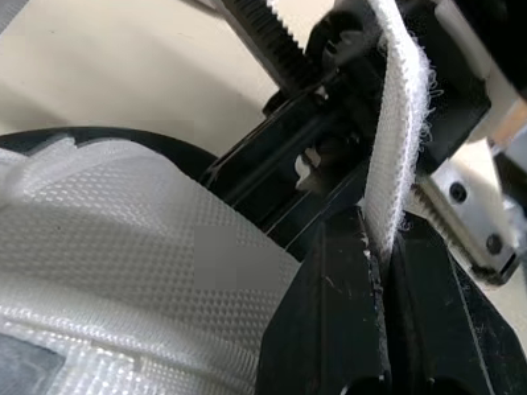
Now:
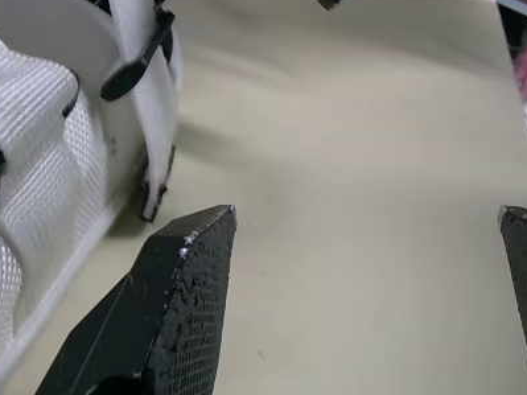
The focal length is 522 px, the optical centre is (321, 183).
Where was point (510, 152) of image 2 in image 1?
hidden
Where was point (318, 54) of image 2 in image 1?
hidden
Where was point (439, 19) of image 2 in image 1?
hidden
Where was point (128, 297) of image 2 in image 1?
on the gripper
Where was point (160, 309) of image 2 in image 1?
on the gripper
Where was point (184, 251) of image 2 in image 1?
on the gripper
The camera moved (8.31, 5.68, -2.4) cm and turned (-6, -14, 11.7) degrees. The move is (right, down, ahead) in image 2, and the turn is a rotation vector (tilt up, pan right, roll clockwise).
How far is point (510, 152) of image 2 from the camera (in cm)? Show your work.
Match in image 1: hidden, so can't triangulate
Depth by eye ≈ 24.4 cm
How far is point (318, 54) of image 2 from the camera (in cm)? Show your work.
Match in image 1: hidden, so can't triangulate
Depth by eye ≈ 24.1 cm
